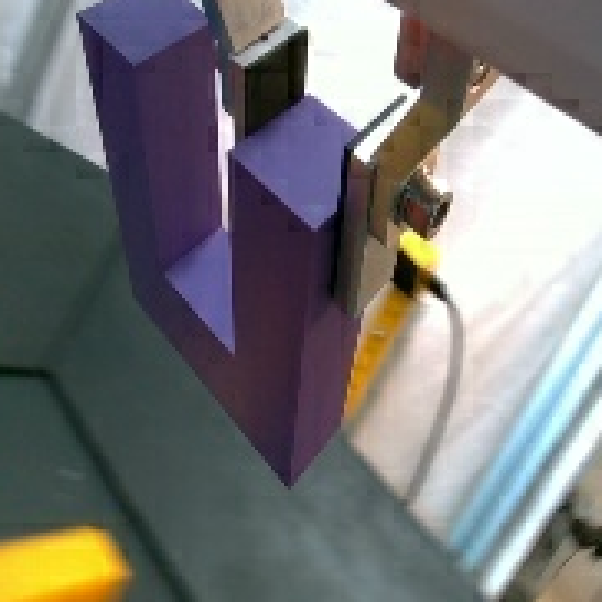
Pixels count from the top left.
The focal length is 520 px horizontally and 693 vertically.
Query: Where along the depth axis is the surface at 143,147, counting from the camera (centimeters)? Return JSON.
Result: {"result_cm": 16.4}
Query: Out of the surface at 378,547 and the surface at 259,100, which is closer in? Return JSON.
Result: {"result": "surface at 259,100"}
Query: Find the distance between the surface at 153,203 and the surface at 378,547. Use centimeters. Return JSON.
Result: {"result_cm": 39.0}
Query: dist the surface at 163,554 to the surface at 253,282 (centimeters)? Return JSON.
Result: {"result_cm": 38.8}
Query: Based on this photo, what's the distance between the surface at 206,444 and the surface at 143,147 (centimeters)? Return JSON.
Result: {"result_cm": 39.5}
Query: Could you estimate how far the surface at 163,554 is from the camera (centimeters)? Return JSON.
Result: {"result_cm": 46.9}
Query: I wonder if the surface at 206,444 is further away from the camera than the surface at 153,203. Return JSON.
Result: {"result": true}
